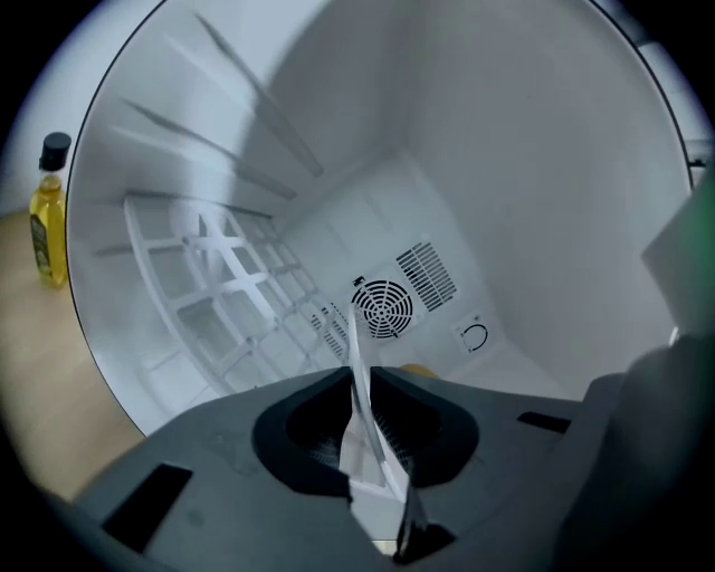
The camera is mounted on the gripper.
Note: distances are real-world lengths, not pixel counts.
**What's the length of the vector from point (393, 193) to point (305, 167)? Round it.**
Roughly 10 centimetres.

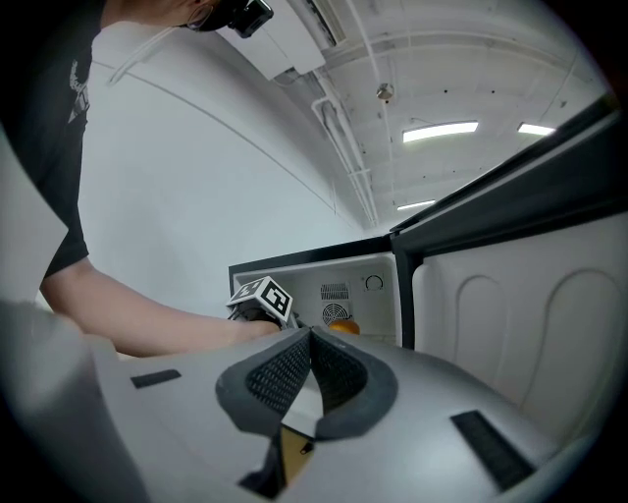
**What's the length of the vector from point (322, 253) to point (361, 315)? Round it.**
Roughly 26 centimetres.

